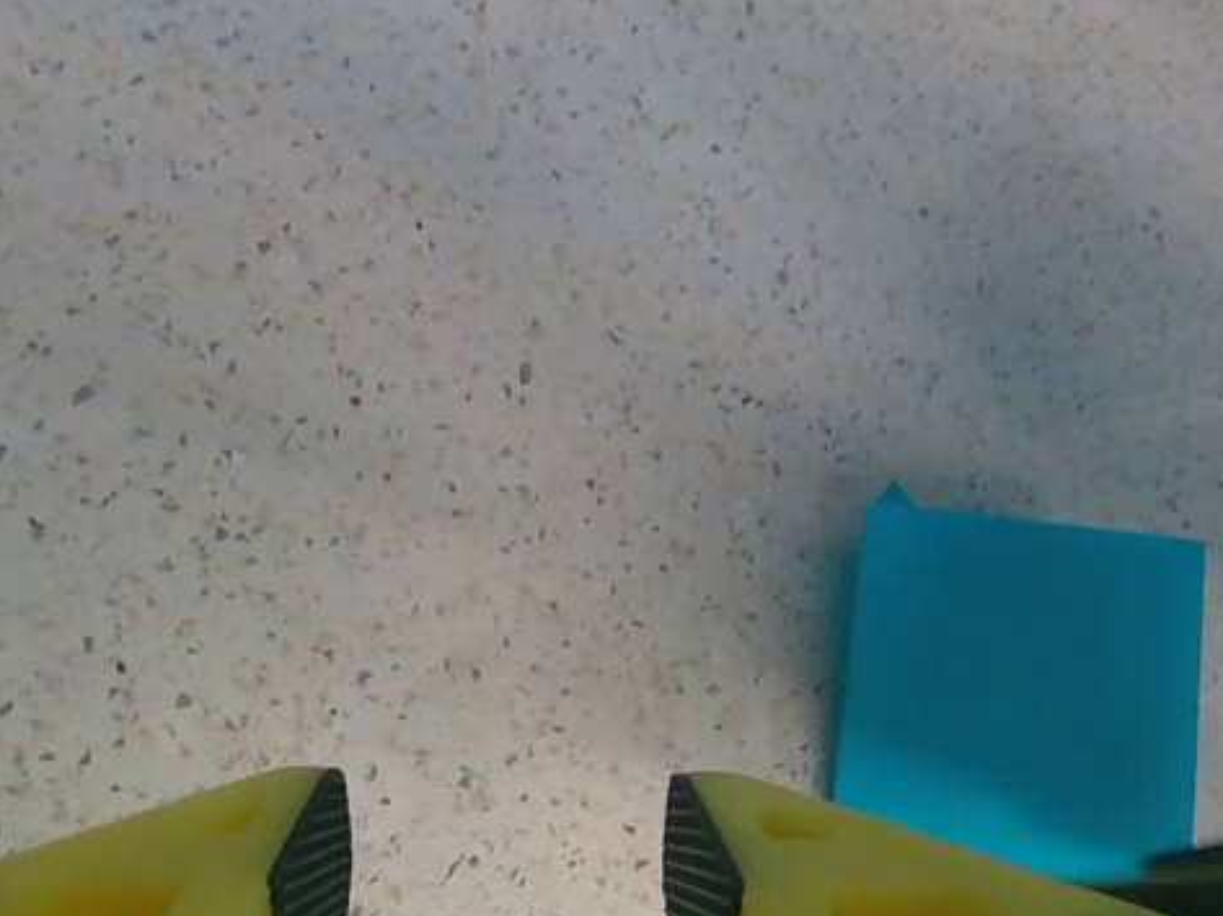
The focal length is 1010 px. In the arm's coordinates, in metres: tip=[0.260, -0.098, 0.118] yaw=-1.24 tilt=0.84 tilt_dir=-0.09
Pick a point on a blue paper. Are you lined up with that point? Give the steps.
Blue paper: at (1020, 702)
Spot straight below the gripper: (264, 774)
Error right in the image: about 0.172 m
Error up in the image: about 0.016 m
Image right, in the arm's axes = (cos(yaw), sin(yaw)) = (cos(-1.24), sin(-1.24)) = (0.325, -0.946)
Image up, in the arm's axes = (-sin(yaw), cos(yaw)) = (0.946, 0.325)
Move = error right * image right + error up * image up = 0.172 * (0.325, -0.946) + 0.016 * (0.946, 0.325) = (0.071, -0.158) m
Target = tip + move = (0.260, -0.098) + (0.071, -0.158) = (0.331, -0.256) m
Distance to move = sqrt(0.071^2 + (-0.158)^2) = 0.173 m
Lined up (within 0.02 m)? 0.173 >= 0.02, so no
